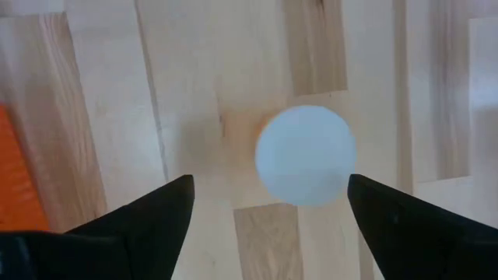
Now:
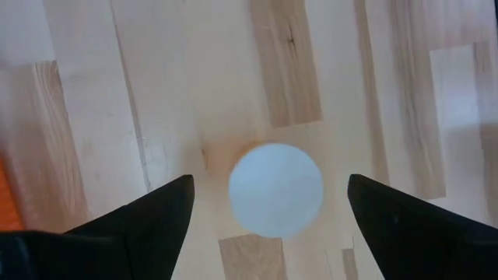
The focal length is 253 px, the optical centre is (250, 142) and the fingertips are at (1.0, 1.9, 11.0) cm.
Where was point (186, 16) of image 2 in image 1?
out of view
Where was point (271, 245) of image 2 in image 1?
[287, 215]
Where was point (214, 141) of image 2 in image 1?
[233, 108]
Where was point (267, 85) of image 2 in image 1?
[291, 49]
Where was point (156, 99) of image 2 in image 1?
[172, 60]
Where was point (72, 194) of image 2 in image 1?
[83, 157]
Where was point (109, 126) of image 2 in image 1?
[122, 86]
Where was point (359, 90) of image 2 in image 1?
[388, 59]
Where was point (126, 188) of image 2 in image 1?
[139, 153]
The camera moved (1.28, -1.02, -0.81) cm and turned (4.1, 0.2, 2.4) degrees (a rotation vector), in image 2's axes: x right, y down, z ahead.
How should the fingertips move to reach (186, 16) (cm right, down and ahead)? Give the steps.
Same point in image 1: out of view, so can't triangulate
Estimated depth ≈ 17.4 cm
Right of the camera = (x − centre x) × depth ÷ focal length = (186 − 250) × 17.4 ÷ 253 = -4.4 cm
Down from the camera = (y − centre y) × depth ÷ focal length = (16 − 142) × 17.4 ÷ 253 = -8.7 cm
Offset = (right, down, depth) − fingertips = (-4.4, -8.7, 17.4) − (1.0, 1.9, 11.0) = (-5.4, -10.6, 6.4) cm
Between the fingers? no
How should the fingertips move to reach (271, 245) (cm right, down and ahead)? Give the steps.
Same point in image 1: (287, 215)
Lens distortion: small
Without the rotation = (287, 215) rotated by (-4.1, -0.2, -2.4) degrees = (290, 233)
Shift in x = 290 − 271 = 19 px
Pixels from centre = 290 − 250 = 40 px
Depth = (focal length × move right − pixels from centre × move ahead) ÷ shift = (253 × 1.28 − 40 × (-0.81)) ÷ 19 = (323.84 − (-32.4)) ÷ 19 = 356.24 ÷ 19 = 18.7 cm
Right of the camera = (x − centre x) × depth ÷ focal length = (271 − 250) × 18.7 ÷ 253 = 1.6 cm
Down from the camera = (y − centre y) × depth ÷ focal length = (245 − 142) × 18.7 ÷ 253 = 7.6 cm
Offset = (right, down, depth) − fingertips = (1.6, 7.6, 18.7) − (1.0, 1.9, 11.0) = (0.6, 5.7, 7.7) cm
Between the fingers? no
